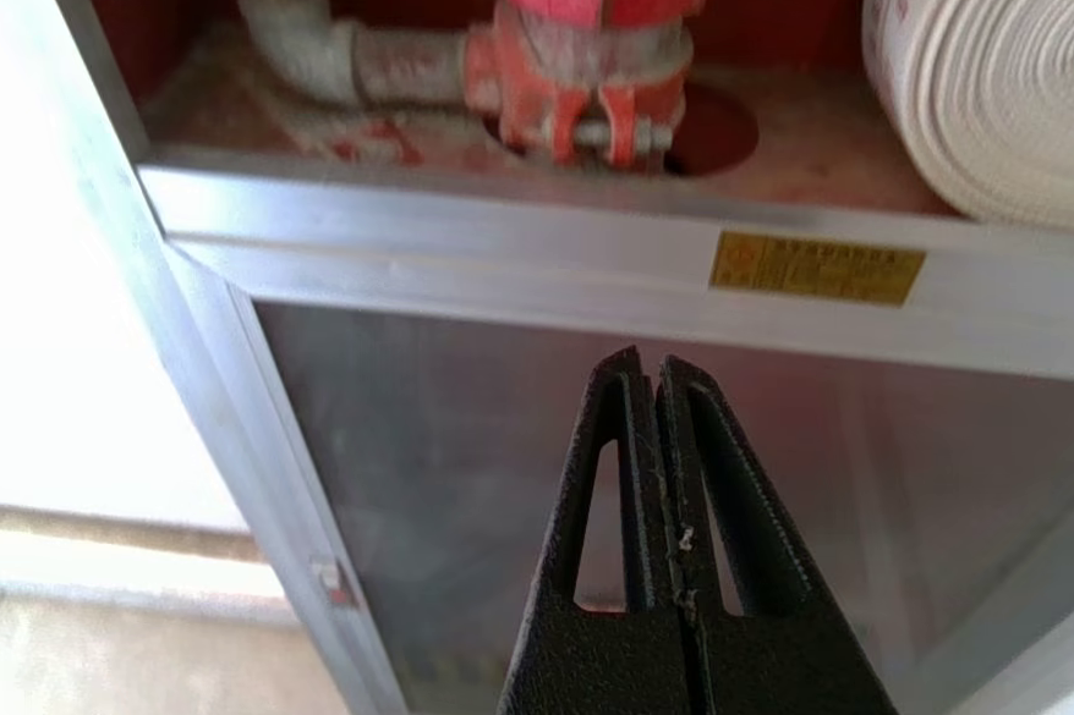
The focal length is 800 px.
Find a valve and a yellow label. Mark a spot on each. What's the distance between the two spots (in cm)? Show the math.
Valve: at (592, 66), depth ≈ 35.1 cm
Yellow label: at (817, 267), depth ≈ 36.0 cm
Difference across the image ≈ 13.4 cm
Depth difference = 36.0 - 35.1 = 0.9 cm
Straight-line distance = √(difference across the image² + depth difference²) = √(13.4² + 0.9²) = 13.4 cm
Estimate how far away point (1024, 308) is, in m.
0.366
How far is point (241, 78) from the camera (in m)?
0.439
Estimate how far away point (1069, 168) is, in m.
0.348
